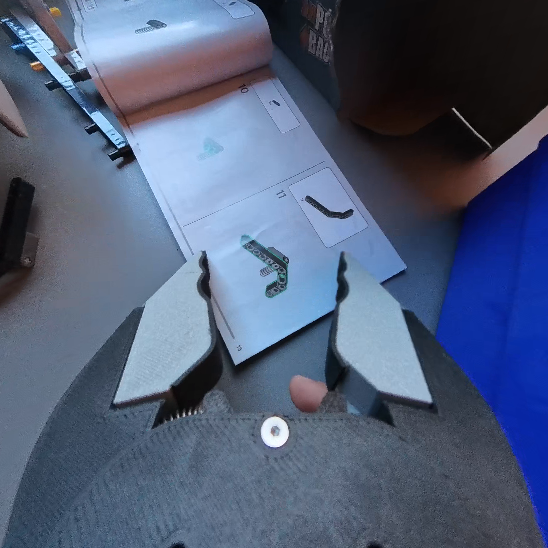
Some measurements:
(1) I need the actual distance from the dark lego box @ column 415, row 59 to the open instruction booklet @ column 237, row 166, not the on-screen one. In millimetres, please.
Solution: It's about 149 millimetres.
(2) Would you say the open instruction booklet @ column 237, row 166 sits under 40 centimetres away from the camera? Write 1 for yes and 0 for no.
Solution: 1
